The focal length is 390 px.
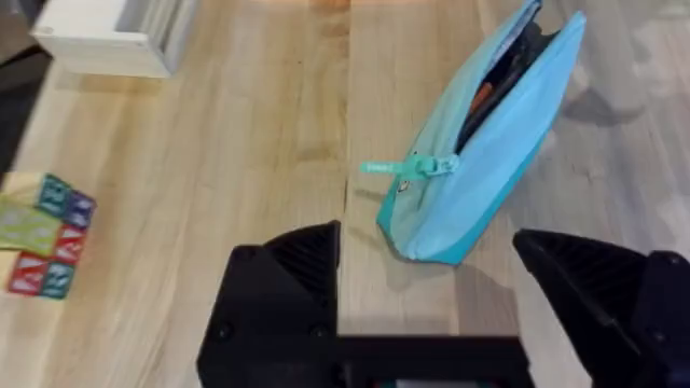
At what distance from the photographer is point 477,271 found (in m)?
0.32

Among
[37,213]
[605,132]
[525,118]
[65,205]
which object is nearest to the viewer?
[525,118]

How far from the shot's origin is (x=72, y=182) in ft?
1.20

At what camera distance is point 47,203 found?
0.31 m

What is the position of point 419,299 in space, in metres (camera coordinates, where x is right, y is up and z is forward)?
(0.062, -0.080, 0.312)

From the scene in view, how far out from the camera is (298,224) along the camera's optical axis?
1.114ft

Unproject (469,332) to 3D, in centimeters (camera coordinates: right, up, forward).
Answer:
(9.8, -10.3, 30.2)

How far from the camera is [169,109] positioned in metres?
0.39

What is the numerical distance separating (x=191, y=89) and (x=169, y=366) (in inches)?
10.19

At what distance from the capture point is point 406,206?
0.28 m

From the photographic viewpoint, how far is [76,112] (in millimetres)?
395

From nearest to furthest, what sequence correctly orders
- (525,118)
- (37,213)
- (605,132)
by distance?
1. (525,118)
2. (37,213)
3. (605,132)

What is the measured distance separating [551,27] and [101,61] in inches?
18.06

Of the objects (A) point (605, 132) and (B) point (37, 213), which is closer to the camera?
(B) point (37, 213)

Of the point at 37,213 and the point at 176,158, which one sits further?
the point at 176,158

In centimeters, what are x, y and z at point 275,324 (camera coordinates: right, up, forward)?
(-1.9, -3.6, 11.1)

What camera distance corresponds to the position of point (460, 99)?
26.2cm

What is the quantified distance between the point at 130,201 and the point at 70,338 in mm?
121

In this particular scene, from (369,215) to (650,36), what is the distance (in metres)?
0.34

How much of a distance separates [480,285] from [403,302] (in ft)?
0.21

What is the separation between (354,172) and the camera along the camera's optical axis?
0.35 metres

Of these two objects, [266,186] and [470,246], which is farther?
[266,186]

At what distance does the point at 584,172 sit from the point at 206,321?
34.5 cm
